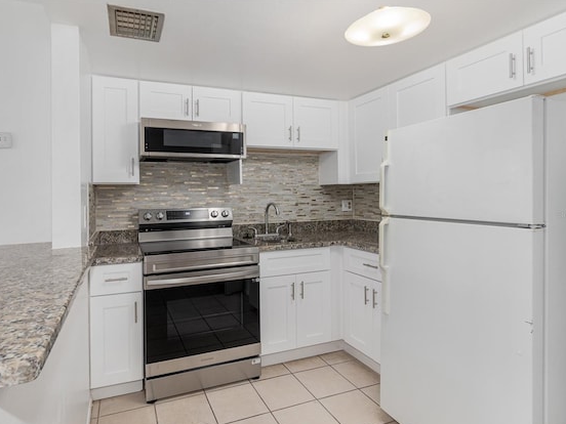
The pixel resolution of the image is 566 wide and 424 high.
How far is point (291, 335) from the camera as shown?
2765 mm

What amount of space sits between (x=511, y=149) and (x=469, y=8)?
797 mm

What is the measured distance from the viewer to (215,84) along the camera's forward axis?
8.93ft

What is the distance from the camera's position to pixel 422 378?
177 centimetres

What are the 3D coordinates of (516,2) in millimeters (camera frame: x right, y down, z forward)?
(1057, -952, 1710)

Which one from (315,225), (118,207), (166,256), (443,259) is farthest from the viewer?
(315,225)

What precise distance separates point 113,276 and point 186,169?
3.64 ft

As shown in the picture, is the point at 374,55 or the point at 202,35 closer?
the point at 202,35

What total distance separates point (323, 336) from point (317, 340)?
0.20 feet

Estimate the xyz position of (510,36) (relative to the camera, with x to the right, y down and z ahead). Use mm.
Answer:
(1212, -940, 2011)

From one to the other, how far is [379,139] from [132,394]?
253 centimetres

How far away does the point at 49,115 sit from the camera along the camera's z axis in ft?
6.30

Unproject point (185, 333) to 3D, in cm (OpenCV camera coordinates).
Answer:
(-63, 78, 230)

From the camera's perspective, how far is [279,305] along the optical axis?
2.72m

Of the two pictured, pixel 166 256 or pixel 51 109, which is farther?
pixel 166 256

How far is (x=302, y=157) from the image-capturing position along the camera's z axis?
3.47 meters

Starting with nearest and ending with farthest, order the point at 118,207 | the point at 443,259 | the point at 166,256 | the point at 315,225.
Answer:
the point at 443,259 < the point at 166,256 < the point at 118,207 < the point at 315,225

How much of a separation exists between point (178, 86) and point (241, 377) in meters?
2.13

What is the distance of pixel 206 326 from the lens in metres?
2.37

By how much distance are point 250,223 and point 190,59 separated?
146 cm

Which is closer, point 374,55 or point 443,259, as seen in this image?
point 443,259

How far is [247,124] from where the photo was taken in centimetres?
289

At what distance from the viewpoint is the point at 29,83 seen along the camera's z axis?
75.1 inches
